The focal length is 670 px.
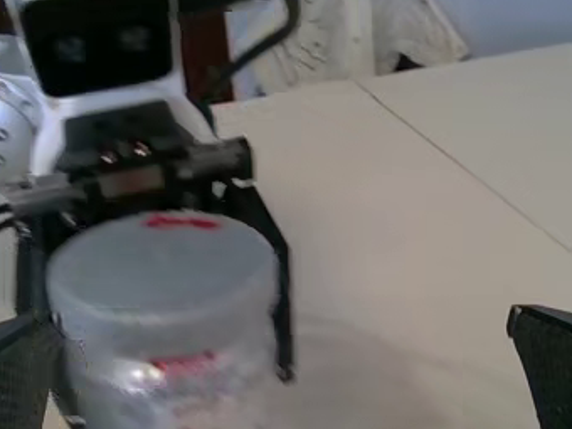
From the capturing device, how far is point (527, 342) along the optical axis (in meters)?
0.101

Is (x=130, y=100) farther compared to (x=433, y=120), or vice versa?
(x=433, y=120)

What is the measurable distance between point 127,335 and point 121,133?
9.1 cm

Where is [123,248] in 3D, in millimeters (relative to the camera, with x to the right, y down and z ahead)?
(-38, 8, 154)

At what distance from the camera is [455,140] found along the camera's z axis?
640 millimetres

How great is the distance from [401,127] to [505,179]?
137mm

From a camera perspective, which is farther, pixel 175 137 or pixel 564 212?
pixel 564 212

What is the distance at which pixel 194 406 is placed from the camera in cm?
13.5

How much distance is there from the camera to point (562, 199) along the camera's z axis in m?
0.539

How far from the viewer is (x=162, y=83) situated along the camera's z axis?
220 mm

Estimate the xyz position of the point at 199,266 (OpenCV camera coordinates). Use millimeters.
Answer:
(-19, 12, 146)

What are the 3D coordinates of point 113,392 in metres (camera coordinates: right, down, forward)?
(-0.036, 0.037, 0.132)

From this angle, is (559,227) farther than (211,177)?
Yes

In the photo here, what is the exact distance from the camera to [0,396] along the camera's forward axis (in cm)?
7.4

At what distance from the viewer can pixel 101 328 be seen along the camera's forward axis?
0.424 feet

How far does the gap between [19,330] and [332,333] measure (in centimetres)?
32.6

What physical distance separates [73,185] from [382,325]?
263mm

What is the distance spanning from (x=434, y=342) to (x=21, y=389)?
1.107ft

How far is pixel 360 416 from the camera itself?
341 mm

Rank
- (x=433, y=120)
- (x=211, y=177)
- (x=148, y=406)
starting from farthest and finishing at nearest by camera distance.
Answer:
(x=433, y=120) > (x=211, y=177) > (x=148, y=406)

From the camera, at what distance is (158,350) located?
5.12 inches

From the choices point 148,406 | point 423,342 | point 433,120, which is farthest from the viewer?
point 433,120
